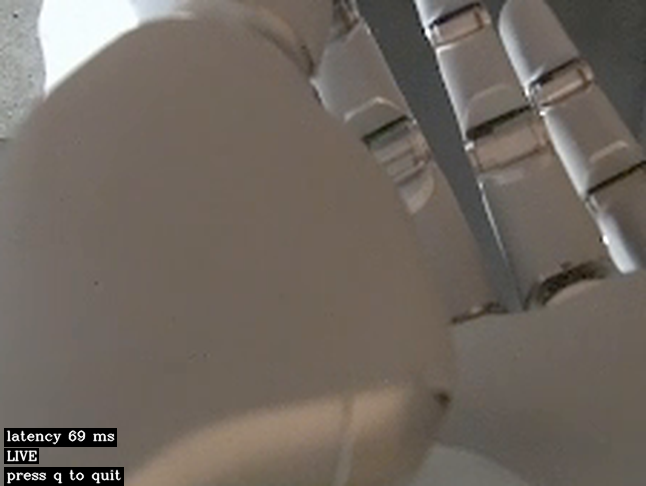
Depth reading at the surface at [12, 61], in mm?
846mm.

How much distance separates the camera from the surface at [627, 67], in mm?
443mm.

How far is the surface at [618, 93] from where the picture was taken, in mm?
453mm.

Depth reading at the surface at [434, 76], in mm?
558mm.

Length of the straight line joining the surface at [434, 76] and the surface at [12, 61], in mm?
582mm.

